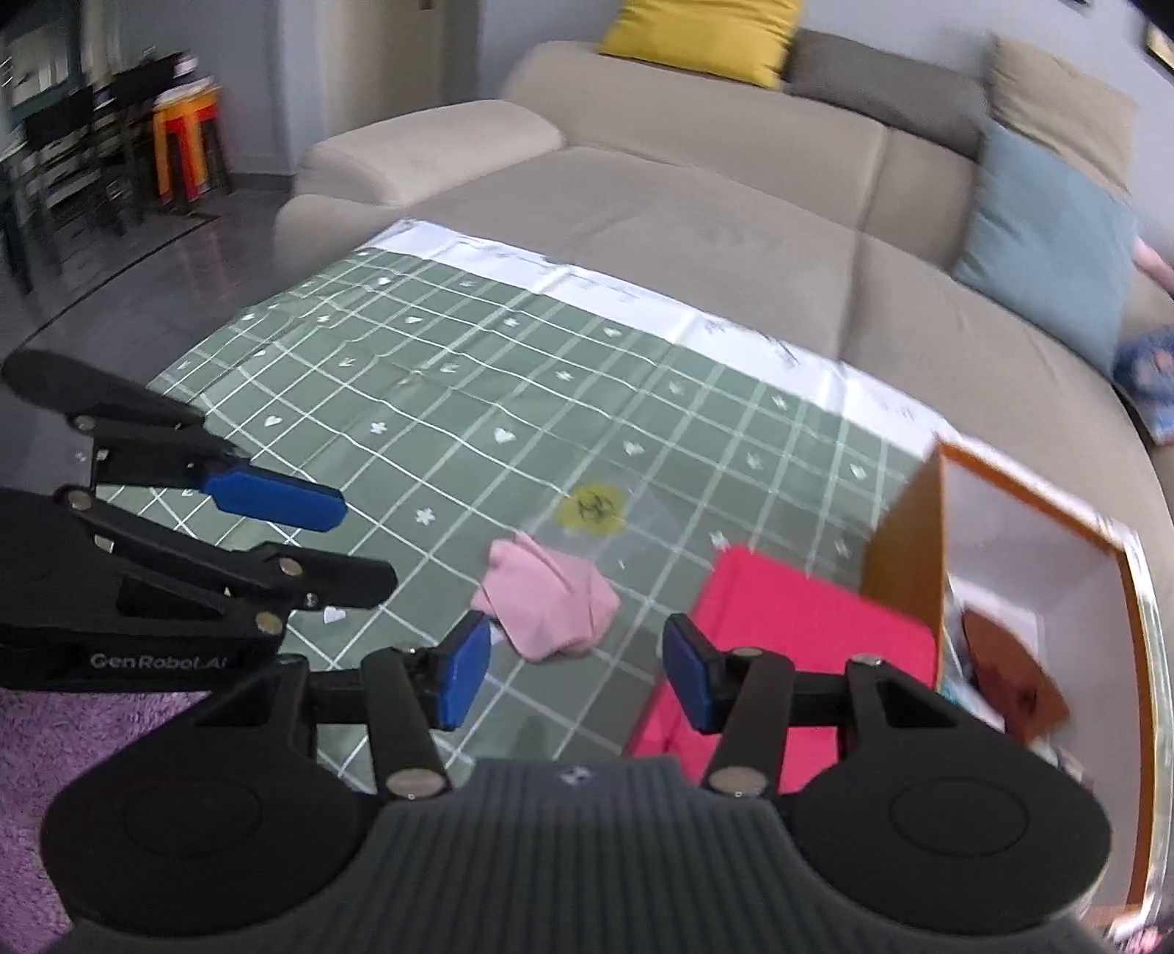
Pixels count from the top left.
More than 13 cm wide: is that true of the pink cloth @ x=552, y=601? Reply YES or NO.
NO
